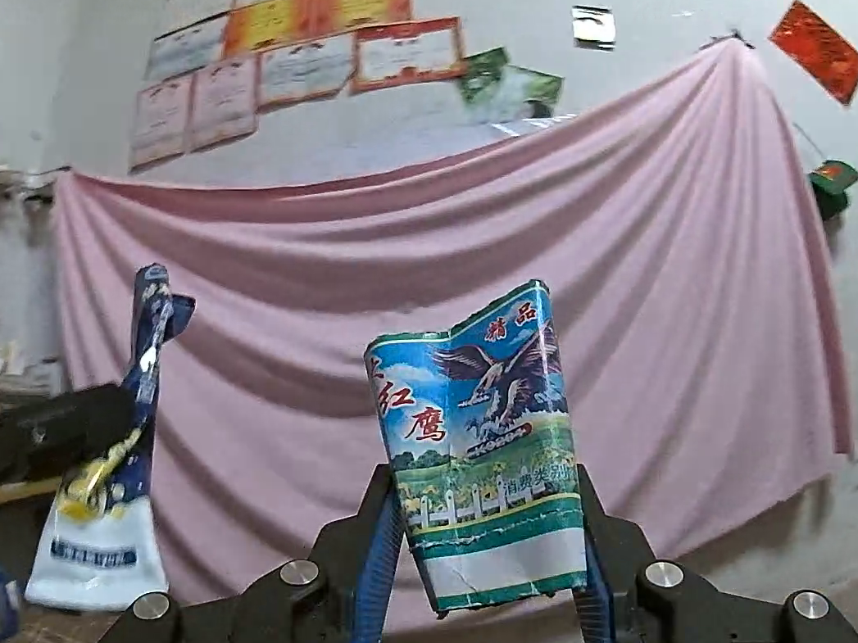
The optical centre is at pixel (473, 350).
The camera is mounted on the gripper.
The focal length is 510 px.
x, y, z in centimeters of the printed wrapper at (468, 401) relative to the camera (x right, y down, z forward)?
(0.0, 1.1, 10.5)
